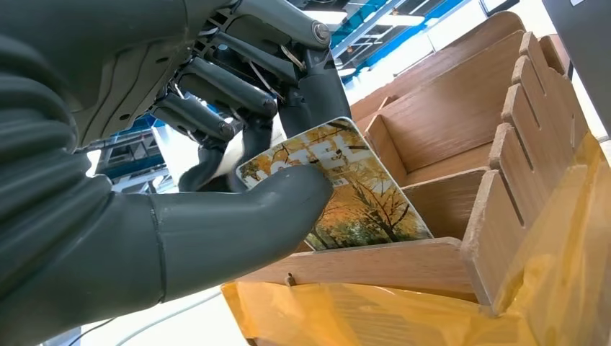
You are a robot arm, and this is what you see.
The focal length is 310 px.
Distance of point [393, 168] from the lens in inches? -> 8.0 in
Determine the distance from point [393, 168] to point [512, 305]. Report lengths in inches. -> 5.3 in
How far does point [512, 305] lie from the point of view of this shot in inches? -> 3.0 in
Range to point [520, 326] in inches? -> 2.9 in
